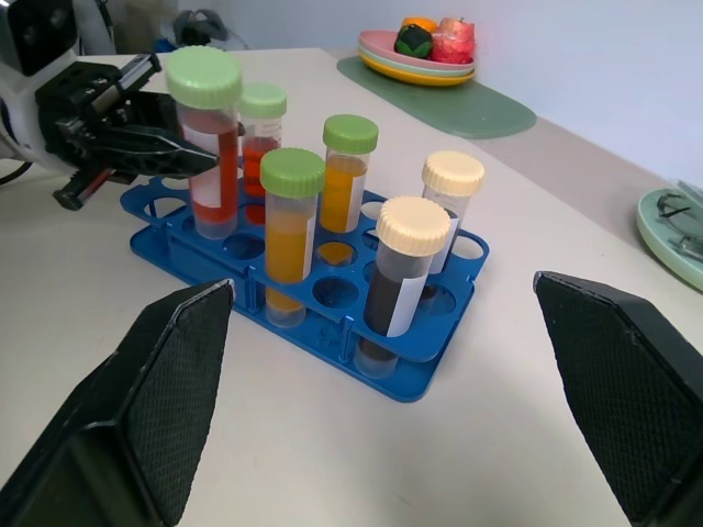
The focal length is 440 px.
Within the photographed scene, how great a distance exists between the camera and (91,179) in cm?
24.5

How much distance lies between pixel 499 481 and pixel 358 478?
0.076 metres

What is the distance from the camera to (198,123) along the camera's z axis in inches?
8.83

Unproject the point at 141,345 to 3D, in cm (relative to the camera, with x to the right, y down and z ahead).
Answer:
(-3.2, 1.3, 6.8)

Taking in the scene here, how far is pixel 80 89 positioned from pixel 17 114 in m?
0.036

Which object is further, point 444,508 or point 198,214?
point 198,214

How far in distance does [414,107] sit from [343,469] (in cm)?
53.8

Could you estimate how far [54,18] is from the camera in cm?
22.0

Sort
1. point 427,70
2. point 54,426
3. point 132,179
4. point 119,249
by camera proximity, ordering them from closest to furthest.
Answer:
point 54,426 → point 132,179 → point 119,249 → point 427,70

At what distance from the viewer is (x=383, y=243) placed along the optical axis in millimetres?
206

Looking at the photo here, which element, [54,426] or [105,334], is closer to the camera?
[54,426]

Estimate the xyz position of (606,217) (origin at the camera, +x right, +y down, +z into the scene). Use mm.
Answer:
(277, -45, 469)

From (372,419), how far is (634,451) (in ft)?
0.645

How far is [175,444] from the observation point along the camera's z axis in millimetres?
70

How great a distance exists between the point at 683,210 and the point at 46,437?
1.821 ft

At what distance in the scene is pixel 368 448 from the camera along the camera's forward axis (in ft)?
0.781

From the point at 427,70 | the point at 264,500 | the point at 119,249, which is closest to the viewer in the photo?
the point at 264,500

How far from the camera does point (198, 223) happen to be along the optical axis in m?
0.281

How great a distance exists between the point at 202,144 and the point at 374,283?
0.118 meters

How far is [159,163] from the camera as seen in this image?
0.756 ft

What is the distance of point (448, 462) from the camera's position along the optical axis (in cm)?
23.8

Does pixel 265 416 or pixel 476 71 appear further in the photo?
pixel 476 71

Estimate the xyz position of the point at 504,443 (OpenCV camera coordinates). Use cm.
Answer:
(9.0, 10.6, 25.1)
